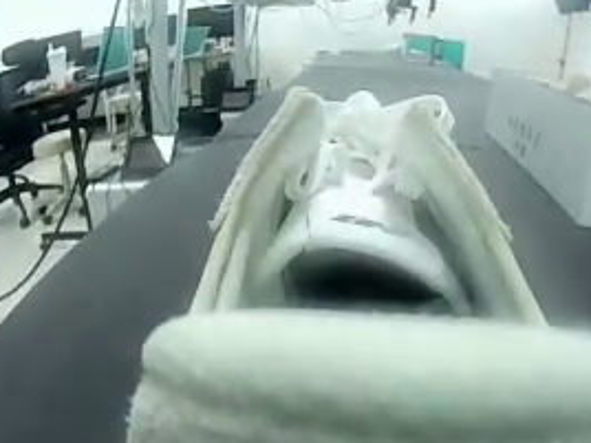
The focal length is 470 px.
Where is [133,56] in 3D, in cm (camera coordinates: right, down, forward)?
(-77.4, -80.4, 202.1)

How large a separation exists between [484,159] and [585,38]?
4.520 m

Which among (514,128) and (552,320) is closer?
(552,320)

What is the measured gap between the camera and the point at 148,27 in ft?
6.390

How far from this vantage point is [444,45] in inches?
106.55

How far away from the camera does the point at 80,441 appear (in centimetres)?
15.1

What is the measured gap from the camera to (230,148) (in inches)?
21.19

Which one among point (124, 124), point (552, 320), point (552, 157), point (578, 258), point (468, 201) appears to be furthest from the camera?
point (124, 124)

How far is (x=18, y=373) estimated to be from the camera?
18.9 cm

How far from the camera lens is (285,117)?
0.376ft

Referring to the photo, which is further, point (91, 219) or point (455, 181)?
point (91, 219)

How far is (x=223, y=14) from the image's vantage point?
376.5 cm

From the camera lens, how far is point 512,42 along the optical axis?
12.812 ft

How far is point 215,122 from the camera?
2464mm

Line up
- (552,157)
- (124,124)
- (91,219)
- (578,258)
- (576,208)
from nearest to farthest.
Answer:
(578,258) < (576,208) < (552,157) < (91,219) < (124,124)

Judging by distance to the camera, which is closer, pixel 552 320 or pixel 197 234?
pixel 552 320

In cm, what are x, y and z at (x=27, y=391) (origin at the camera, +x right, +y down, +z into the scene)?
(-12.6, 6.8, 17.8)

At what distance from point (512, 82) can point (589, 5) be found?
4470 mm

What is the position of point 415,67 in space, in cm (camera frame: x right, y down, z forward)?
(50.8, -71.8, 198.9)

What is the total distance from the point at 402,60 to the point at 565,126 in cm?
211.8

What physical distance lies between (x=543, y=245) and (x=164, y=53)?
2.096 m

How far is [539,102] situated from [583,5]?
4480 mm

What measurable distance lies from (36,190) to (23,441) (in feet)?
10.508
